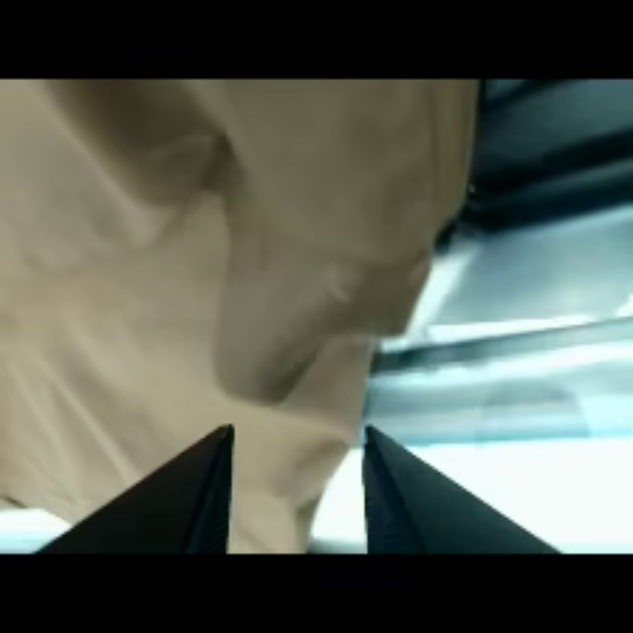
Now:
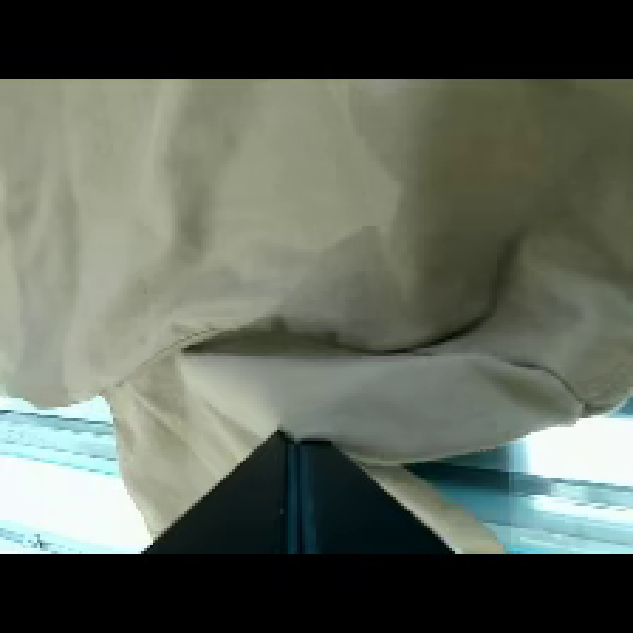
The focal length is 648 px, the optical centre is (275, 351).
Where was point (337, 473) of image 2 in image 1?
on the gripper
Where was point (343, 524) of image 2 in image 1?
on the gripper
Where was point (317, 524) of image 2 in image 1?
on the gripper
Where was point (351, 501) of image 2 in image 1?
on the gripper
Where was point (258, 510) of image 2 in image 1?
on the gripper
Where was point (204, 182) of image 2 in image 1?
out of view
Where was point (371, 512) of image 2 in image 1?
on the gripper
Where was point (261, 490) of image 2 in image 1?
on the gripper
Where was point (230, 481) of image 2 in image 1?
on the gripper
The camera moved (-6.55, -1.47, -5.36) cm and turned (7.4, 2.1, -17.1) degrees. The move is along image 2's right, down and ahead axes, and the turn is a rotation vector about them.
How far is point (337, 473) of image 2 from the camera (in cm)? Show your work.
Same point in image 1: it moves with the camera, so can't triangulate
Depth by eye ≈ 13.4 cm
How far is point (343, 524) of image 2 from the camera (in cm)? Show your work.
Same point in image 1: it moves with the camera, so can't triangulate
Depth by eye ≈ 11.2 cm
